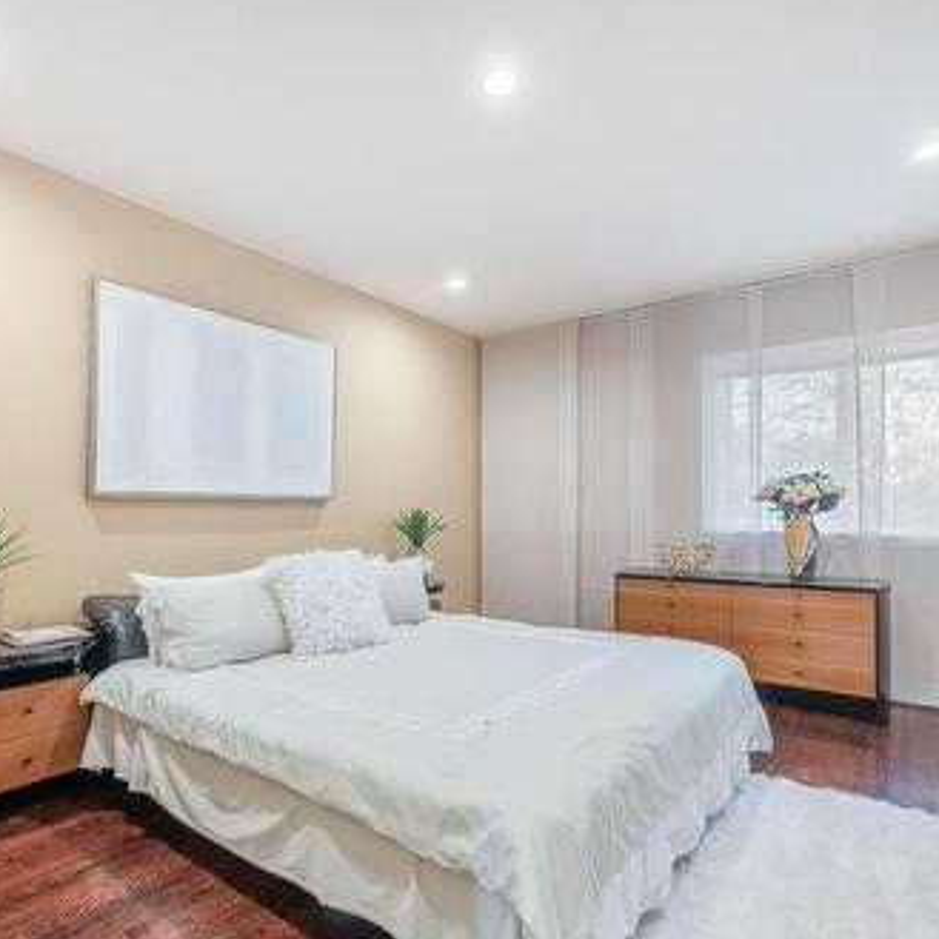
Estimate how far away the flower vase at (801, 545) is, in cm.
375.4
